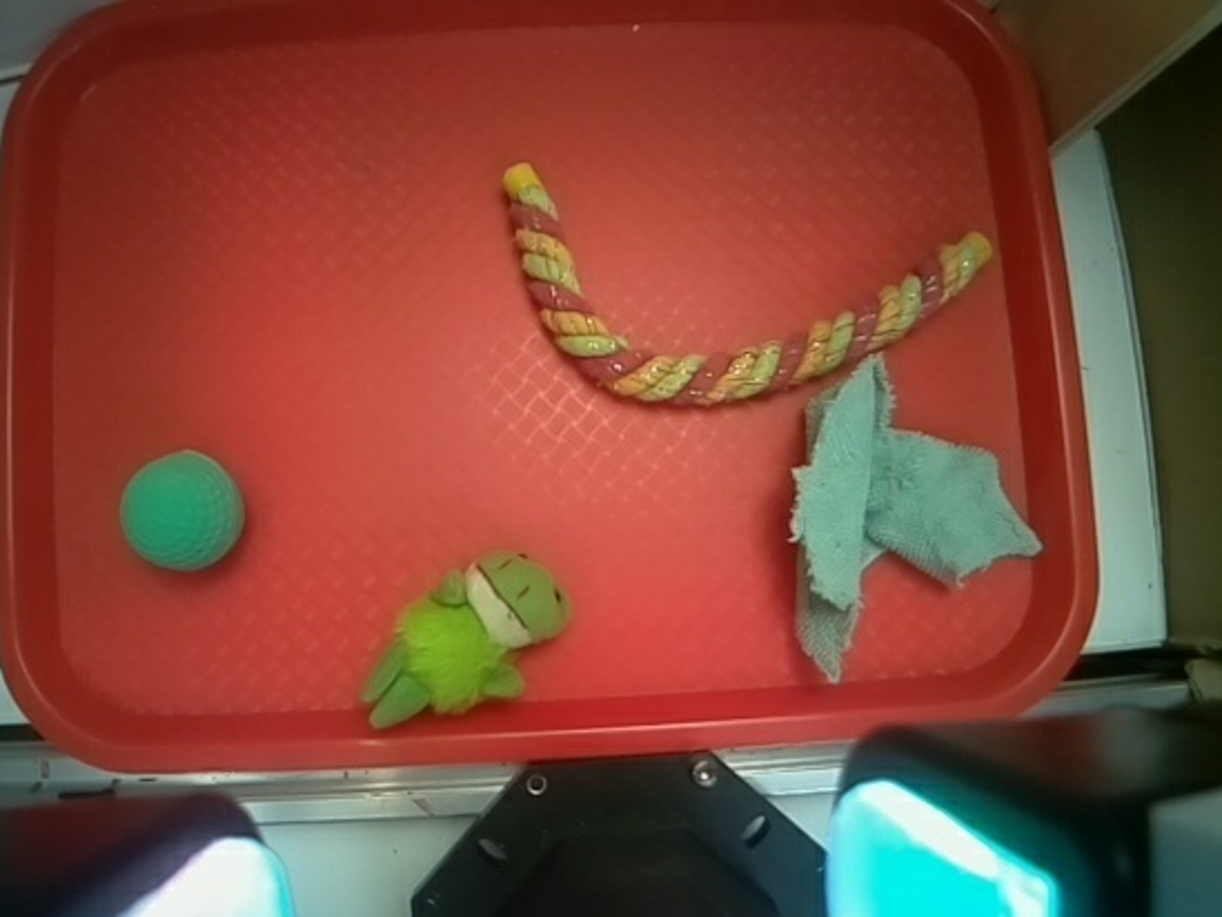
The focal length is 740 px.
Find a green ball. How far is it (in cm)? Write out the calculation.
Location: (185, 508)
Edges: (139, 470), (224, 555)
Size in pixels = √((224 − 139)² + (555 − 470)²) = 120 px
Physical size ≈ 3.9 cm
Distance = focal length × physical size / size in pixels = 740 × 3.9 / 120 = 24.1 cm
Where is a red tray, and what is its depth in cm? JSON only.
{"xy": [292, 268], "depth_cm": 27.3}
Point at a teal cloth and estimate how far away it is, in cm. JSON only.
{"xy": [880, 513], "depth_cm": 26.2}
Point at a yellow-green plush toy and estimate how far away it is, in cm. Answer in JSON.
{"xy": [464, 637], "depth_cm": 23.9}
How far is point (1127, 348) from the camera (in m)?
0.28
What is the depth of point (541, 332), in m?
0.27
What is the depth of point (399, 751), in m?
0.26
